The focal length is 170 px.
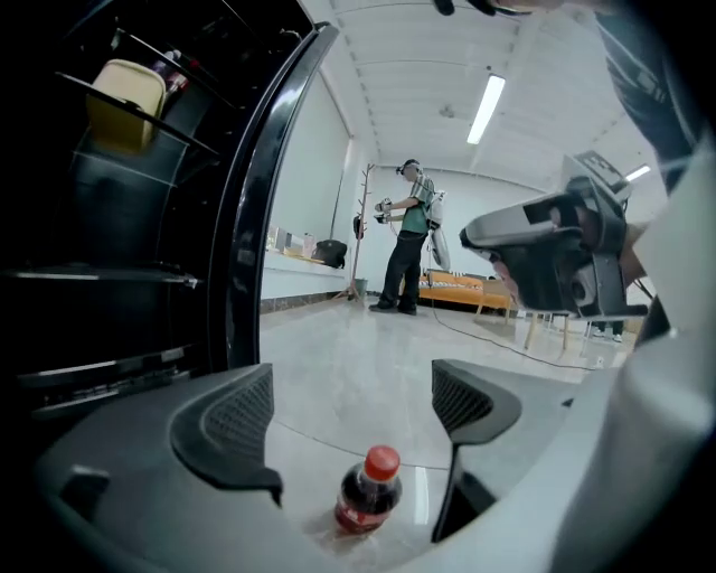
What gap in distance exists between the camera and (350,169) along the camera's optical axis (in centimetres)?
229.0

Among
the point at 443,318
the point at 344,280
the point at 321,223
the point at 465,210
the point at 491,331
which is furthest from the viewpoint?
the point at 465,210

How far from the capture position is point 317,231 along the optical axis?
191.7 cm

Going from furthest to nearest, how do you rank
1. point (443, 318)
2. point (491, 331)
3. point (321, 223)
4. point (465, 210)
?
point (465, 210) > point (321, 223) > point (443, 318) > point (491, 331)

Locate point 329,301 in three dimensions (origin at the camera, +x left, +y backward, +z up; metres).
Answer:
(0.305, -1.850, -0.205)

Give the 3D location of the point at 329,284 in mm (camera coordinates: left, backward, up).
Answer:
(311, -1893, -18)

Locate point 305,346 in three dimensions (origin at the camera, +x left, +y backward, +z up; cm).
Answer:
(21.1, -65.9, -26.2)

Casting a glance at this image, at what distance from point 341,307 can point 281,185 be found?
122.4 cm

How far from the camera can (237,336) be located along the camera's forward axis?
0.658 ft

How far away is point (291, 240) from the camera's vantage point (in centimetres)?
146.6

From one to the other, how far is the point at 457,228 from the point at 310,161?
2.760m

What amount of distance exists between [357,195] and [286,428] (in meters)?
2.677

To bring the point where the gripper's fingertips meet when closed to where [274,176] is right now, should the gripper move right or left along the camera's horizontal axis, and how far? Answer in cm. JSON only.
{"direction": "left", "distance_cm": 13.0}

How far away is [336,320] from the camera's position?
112.2 cm

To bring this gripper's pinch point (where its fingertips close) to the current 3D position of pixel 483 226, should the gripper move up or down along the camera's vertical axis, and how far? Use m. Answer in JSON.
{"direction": "up", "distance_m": 0.104}

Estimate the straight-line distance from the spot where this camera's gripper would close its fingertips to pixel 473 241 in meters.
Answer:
0.136

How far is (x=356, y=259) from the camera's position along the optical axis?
1.890 m

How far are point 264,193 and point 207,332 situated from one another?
0.221 meters

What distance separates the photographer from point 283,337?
27.85 inches

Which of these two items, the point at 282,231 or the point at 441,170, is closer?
the point at 282,231

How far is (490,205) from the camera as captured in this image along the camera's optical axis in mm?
2672

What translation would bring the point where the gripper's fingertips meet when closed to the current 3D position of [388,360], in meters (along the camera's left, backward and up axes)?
(-0.116, -0.508, -0.250)

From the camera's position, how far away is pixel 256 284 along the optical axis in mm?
216

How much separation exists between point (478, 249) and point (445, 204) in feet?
11.623

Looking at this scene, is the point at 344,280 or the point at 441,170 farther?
the point at 441,170

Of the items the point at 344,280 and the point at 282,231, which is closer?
the point at 282,231

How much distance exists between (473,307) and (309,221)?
2782 millimetres
